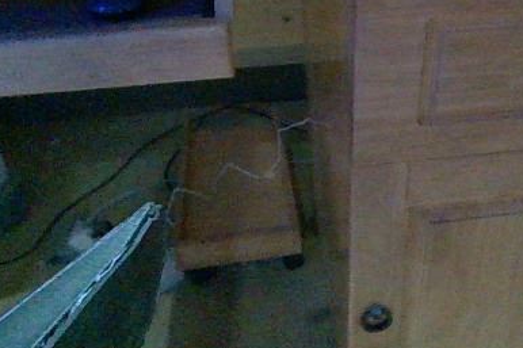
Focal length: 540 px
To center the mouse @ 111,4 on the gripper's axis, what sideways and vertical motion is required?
The gripper should go 18.6 centimeters left and 7.5 centimeters down.
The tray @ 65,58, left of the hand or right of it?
From what I can see, left.
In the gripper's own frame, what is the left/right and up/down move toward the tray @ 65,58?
In the tool frame, pointing the fingers straight at the tray @ 65,58 calls for a shift of 21.9 centimeters left and 10.9 centimeters down.
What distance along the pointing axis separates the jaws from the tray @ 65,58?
30.1 centimeters more.
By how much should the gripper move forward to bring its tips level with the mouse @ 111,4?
That'd be 32.9 centimeters.
